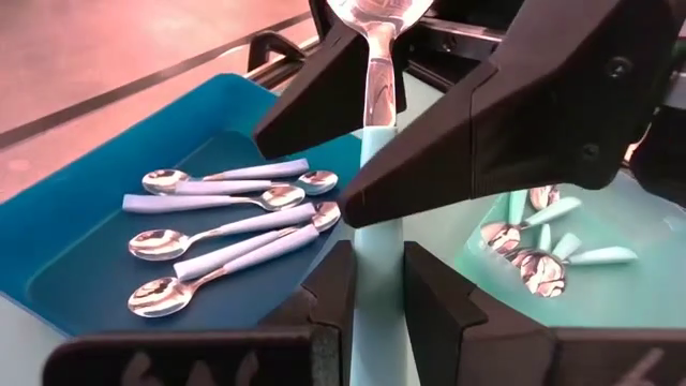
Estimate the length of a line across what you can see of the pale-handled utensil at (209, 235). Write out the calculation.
True size ≈ 14.9 cm
Edges: (129, 250), (307, 219)
Size in pixels = √((307 − 129)² + (250 − 219)²) = 181 px
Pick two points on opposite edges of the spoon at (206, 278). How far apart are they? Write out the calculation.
True size ≈ 15.8 cm
Edges: (130, 309), (318, 234)
Size in pixels = √((318 − 130)² + (309 − 234)²) = 202 px
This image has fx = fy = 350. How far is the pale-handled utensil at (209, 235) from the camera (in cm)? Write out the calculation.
Depth = focal length × true size ÷ size in pixels = 350 × 14.9 ÷ 181 = 28.8 cm
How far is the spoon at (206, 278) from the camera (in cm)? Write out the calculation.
Depth = focal length × true size ÷ size in pixels = 350 × 15.8 ÷ 202 = 27.4 cm
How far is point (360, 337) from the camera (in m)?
0.091
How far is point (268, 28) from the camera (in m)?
2.312
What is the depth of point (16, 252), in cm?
23.2
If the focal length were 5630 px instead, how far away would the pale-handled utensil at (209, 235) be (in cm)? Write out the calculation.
Depth = focal length × true size ÷ size in pixels = 5630 × 14.9 ÷ 181 = 463.5 cm
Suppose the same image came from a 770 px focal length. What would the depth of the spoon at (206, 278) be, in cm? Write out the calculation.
Depth = focal length × true size ÷ size in pixels = 770 × 15.8 ÷ 202 = 60.2 cm
